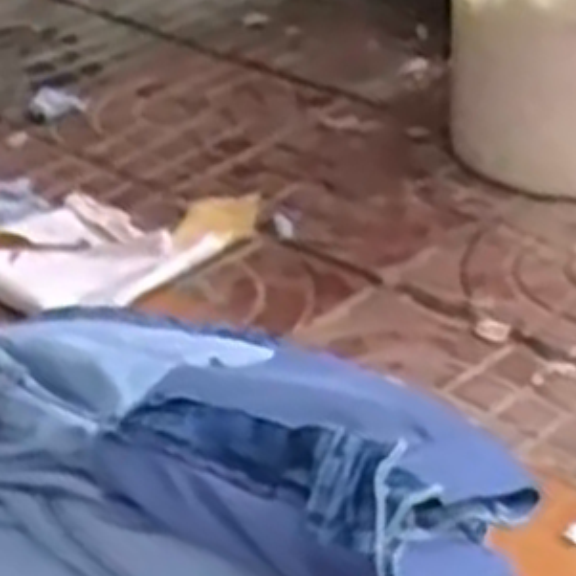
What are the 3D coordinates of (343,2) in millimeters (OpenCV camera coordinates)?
(87, -448, 2364)

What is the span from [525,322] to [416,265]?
0.168m

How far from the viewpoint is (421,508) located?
2.885 ft

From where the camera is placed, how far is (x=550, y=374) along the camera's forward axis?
1350 mm

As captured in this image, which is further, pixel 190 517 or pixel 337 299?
pixel 337 299

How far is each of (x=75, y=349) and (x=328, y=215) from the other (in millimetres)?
685

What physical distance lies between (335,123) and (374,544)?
117.7cm

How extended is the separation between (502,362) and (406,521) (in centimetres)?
52.7

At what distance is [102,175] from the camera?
5.998 feet

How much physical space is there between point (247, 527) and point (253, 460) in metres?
0.044

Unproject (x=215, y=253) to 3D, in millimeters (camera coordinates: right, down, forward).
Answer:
(-78, -37, 1585)

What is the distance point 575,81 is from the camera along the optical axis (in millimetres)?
1594

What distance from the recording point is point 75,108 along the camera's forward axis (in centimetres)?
202.4

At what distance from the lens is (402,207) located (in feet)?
5.503

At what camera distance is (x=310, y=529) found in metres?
0.826

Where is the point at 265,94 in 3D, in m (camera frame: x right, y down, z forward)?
(-0.032, -0.265, 2.049)

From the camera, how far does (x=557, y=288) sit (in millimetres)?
1478

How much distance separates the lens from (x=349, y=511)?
2.684 ft

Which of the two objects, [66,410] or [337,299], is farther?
[337,299]

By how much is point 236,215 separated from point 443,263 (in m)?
0.253
